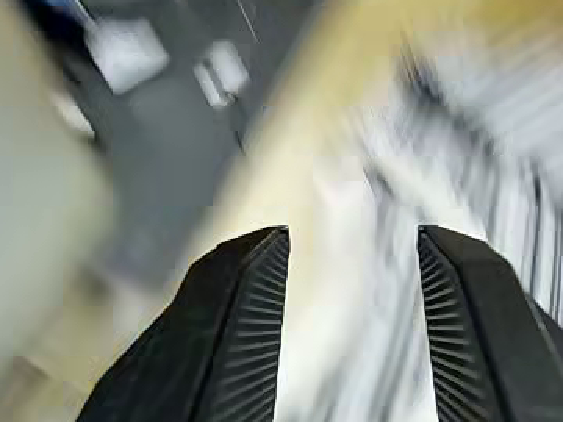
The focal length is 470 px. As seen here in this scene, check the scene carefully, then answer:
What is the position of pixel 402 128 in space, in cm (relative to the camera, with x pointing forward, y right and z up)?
(23.4, 6.1, 4.2)

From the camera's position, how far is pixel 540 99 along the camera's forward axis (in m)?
0.208

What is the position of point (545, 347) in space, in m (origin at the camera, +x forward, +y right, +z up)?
(0.056, 0.033, -0.017)

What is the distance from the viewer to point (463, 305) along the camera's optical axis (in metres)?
0.064

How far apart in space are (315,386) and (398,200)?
88 millimetres

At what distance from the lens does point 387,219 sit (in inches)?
8.18

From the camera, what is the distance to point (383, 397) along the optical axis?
16.0cm

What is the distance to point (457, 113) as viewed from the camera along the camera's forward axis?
224 mm

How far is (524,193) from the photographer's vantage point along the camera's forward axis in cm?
18.6

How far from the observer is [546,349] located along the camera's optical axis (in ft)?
0.183

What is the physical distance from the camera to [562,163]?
0.187 metres

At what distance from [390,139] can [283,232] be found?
0.153m

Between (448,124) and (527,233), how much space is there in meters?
0.072

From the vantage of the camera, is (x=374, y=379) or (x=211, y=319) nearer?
(x=211, y=319)

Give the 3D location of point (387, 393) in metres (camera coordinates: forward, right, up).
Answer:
(0.160, 0.036, -0.063)

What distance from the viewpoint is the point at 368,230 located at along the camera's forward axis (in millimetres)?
210

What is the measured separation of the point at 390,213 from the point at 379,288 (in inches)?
1.48

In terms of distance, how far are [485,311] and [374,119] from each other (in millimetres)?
197

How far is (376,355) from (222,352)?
12.0 cm
